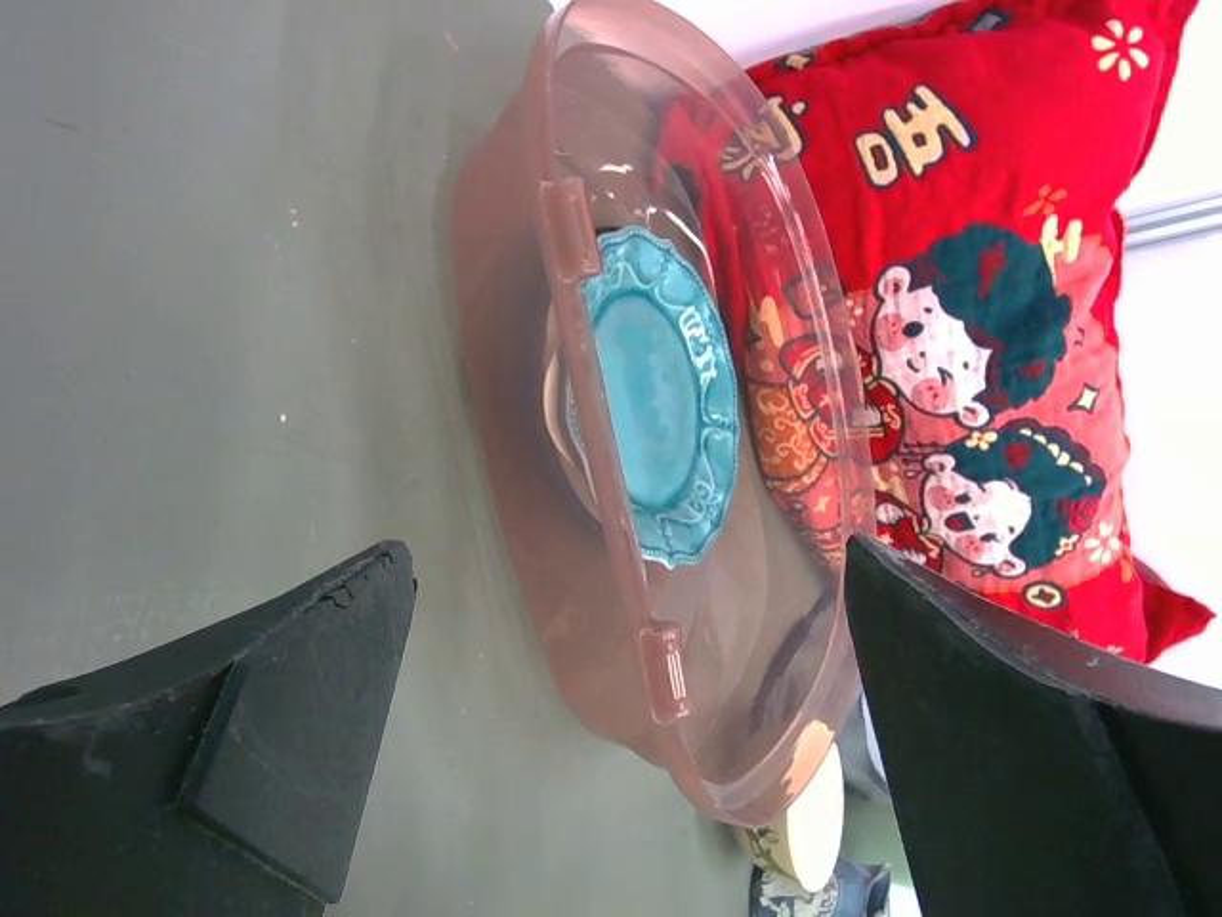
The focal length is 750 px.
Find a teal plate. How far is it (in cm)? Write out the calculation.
Location: (659, 335)
Endpoints: (637, 228), (706, 553)
Size in the image = √((706 - 637)² + (553 - 228)²) = 332 px
Physical size ≈ 20.7 cm
Distance from the camera = focal length · physical size / size in the image = 750 · 20.7 / 332 = 46.8 cm
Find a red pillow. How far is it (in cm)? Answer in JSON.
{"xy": [969, 142], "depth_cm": 54.3}
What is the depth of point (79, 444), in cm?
23.5
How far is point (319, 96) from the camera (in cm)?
32.7
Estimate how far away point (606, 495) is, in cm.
30.6
